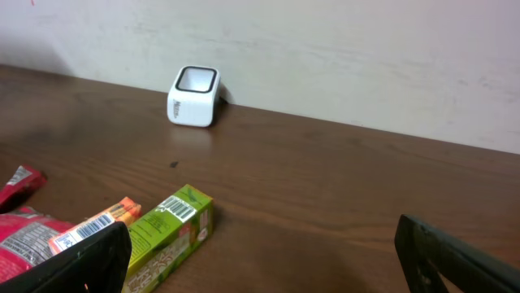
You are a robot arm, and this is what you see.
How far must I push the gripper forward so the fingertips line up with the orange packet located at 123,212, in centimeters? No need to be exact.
I'd say 12 cm.
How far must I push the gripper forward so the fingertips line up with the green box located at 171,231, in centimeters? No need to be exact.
I'd say 10 cm.
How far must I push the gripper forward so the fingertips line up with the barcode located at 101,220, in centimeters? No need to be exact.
I'd say 11 cm.
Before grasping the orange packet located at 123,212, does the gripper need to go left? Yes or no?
yes
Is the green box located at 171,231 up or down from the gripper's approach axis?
In the gripper's frame, the vertical direction toward the green box located at 171,231 is down.
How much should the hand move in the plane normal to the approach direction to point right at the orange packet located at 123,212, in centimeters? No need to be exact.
Shift 12 cm to the left and 9 cm down.
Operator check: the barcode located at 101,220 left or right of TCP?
From what I can see, left.
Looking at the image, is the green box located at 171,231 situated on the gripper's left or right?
Left, no doubt.
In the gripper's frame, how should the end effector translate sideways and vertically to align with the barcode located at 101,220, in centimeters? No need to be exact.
Aligning the claw with the barcode located at 101,220 in the gripper's own frame takes 14 cm to the left and 8 cm down.
